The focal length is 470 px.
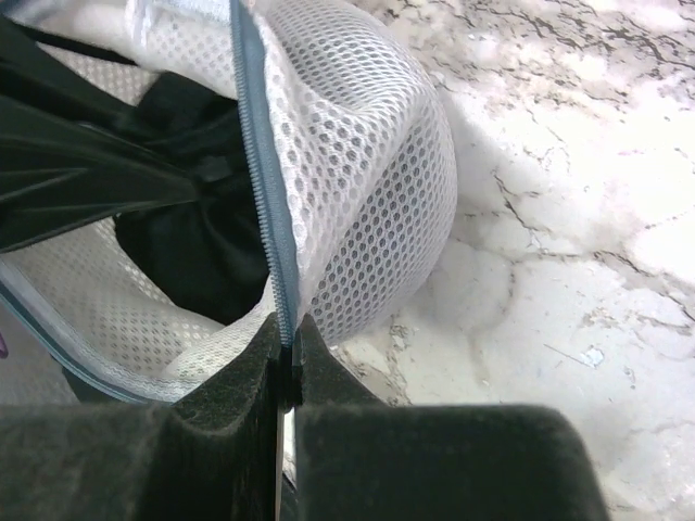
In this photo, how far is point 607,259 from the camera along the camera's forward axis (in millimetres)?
182

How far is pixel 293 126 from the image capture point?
0.114m

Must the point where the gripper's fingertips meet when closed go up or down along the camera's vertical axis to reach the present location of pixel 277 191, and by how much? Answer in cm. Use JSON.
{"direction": "up", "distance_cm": 3.6}

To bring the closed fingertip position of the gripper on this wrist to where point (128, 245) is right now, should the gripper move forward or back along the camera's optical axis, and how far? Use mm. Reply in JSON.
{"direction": "forward", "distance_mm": 44}

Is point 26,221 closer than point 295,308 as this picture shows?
No

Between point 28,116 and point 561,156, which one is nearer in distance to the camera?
point 28,116

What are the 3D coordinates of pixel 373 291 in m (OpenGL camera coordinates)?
(0.008, -0.010, -0.146)

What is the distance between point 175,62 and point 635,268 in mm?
178

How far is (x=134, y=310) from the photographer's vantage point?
179mm

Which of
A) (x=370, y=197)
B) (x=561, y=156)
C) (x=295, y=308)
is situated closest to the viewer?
(x=295, y=308)

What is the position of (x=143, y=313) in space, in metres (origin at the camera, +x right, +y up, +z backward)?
(-0.081, -0.021, -0.181)

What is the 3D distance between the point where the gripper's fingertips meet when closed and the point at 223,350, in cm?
3.4

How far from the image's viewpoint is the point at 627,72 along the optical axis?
175mm

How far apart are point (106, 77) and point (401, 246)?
0.424 feet

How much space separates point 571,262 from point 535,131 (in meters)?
0.053

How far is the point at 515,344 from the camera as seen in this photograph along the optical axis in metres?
0.201

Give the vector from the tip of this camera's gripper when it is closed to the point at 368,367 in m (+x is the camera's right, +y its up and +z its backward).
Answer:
(0.028, -0.034, -0.087)

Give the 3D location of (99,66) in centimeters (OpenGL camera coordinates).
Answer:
(-9.4, 7.4, -17.2)

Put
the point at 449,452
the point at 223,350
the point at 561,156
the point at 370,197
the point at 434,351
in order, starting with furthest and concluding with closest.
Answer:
the point at 434,351 > the point at 561,156 > the point at 223,350 > the point at 370,197 > the point at 449,452

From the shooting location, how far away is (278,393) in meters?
0.083

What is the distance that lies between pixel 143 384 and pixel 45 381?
0.316 m

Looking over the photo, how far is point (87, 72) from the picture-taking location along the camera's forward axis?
17.1 cm

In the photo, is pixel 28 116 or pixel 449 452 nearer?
pixel 449 452

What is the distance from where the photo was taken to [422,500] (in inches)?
1.20

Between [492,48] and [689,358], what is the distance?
138 millimetres

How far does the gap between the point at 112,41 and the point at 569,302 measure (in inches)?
7.75

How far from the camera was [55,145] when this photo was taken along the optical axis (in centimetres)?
13.0
